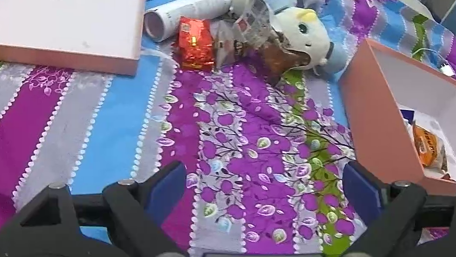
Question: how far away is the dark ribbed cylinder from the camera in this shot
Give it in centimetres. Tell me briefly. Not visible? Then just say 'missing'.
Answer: missing

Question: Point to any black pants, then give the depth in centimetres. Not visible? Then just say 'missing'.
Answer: missing

Question: Give the pixel coordinates of a red foil packet. Not visible? Then just say 'missing'.
Answer: column 195, row 43

Question: Find an orange packet. Give the pixel, then the depth in centimetres. Not visible? Then just say 'missing'.
Answer: column 429, row 149, 54.1 centimeters

Question: Point to a brown packet, then give the depth in centimetres. Not visible? Then just say 'missing'.
Answer: column 281, row 60, 53.3 centimeters

Question: Where in the image can you see a white cylinder? Not visible? Then just say 'missing'.
Answer: column 190, row 11

